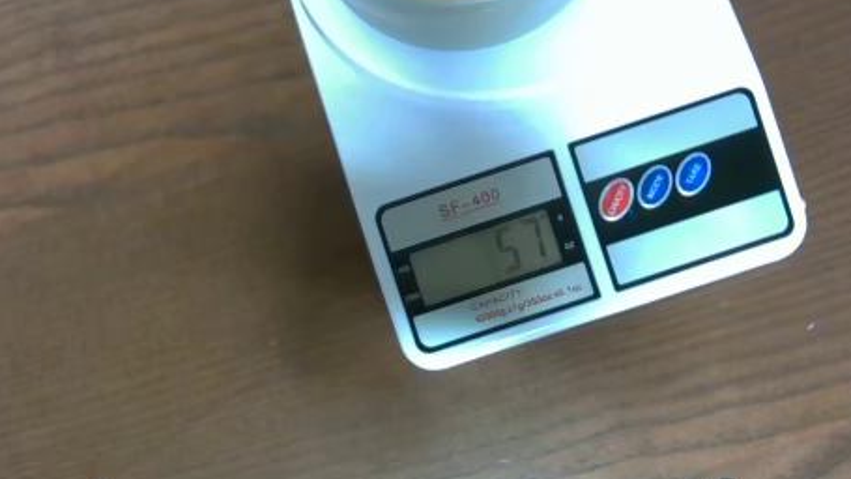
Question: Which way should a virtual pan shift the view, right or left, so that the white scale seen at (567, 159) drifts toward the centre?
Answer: Right

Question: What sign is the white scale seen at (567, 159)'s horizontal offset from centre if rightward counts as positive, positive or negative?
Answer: Positive

